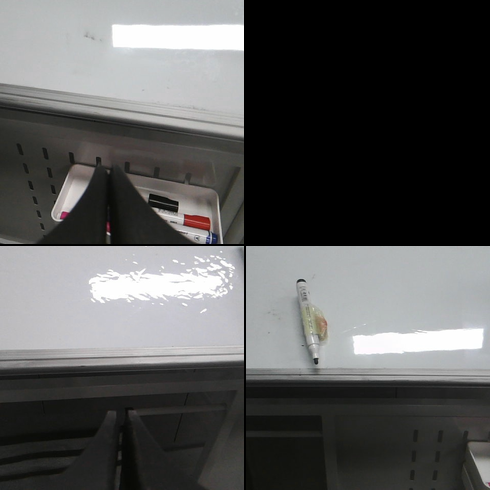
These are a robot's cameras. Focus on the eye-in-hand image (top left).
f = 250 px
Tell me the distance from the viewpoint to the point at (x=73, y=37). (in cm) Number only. 24.9
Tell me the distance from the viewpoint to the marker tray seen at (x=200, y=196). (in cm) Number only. 35.2
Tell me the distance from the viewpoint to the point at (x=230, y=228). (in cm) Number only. 35.6
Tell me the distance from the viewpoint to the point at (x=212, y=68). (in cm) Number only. 23.5
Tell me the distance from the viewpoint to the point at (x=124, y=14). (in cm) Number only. 24.8
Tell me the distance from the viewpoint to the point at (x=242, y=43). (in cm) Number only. 23.6
